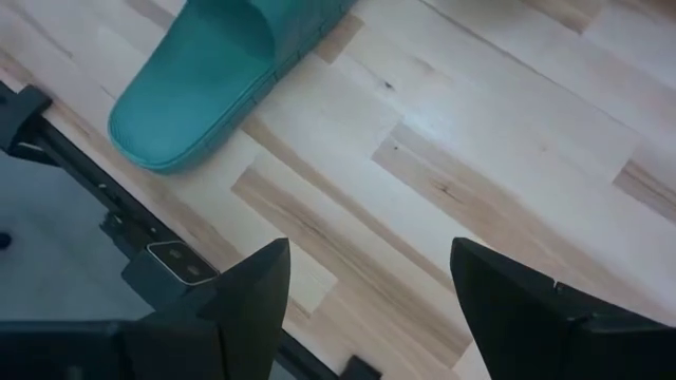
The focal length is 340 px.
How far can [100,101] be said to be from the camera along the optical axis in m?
0.30

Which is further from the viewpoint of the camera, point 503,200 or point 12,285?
point 12,285

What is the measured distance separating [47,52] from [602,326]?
43.5cm

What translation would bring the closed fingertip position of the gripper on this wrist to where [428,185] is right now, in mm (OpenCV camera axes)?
(57, -23, 151)

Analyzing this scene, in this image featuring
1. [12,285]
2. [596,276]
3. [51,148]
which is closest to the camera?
[596,276]

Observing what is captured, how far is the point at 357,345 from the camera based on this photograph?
247mm

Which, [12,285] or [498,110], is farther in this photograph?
[12,285]

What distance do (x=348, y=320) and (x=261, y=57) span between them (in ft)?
0.68

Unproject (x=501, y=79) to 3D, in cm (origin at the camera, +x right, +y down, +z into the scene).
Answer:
(12.8, -8.9, 26.7)

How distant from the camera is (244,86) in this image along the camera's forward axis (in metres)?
0.26

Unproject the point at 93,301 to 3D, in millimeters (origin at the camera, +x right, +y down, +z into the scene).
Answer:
(-864, 385, 1182)

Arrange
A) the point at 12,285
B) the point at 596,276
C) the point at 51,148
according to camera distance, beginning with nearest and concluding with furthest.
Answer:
the point at 596,276, the point at 51,148, the point at 12,285

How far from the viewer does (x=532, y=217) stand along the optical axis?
0.818ft

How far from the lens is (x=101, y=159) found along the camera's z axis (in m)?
0.29

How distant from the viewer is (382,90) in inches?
10.82

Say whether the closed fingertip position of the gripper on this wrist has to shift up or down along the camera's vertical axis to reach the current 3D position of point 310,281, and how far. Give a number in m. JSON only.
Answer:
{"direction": "down", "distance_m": 0.049}

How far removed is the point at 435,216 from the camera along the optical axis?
0.26 m

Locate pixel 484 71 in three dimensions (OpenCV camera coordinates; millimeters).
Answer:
(116, -96, 270)

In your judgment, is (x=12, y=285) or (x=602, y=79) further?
(x=12, y=285)

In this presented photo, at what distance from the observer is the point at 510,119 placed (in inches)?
10.30

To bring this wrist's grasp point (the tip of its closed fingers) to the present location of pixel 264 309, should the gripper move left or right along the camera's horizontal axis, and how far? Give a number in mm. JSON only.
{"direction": "left", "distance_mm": 28}

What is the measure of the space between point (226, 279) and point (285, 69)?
235 millimetres

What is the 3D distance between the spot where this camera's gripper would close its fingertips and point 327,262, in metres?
0.15

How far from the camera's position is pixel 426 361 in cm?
24.1

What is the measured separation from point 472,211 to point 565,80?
0.419ft

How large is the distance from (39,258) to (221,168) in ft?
4.58

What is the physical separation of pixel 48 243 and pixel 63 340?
158.9 centimetres
